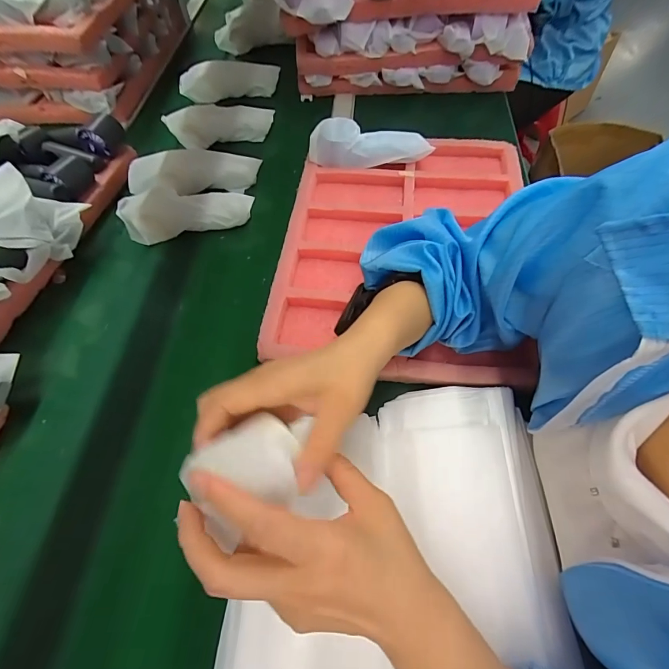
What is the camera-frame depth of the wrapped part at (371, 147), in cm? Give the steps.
Edges: (309, 140), (434, 147)
Actual size across the line of sight: about 20.0 cm
Apparent size = sqrt((434 - 309)^2 + (147 - 140)^2) = 125 px
Focal length: about 380 px
Depth = focal length * actual size / apparent size = 380 * 20.0 / 125 = 60.8 cm
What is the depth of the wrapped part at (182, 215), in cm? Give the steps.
Edges: (124, 224), (253, 197)
Actual size across the line of sight: about 19.7 cm
Apparent size = sqrt((253 - 124)^2 + (224 - 197)^2) = 132 px
Depth = focal length * actual size / apparent size = 380 * 19.7 / 132 = 56.7 cm
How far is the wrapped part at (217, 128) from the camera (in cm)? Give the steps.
Edges: (161, 119), (273, 119)
Actual size across the line of sight: about 20.4 cm
Apparent size = 273 - 161 = 112 px
Depth = focal length * actual size / apparent size = 380 * 20.4 / 112 = 69.2 cm
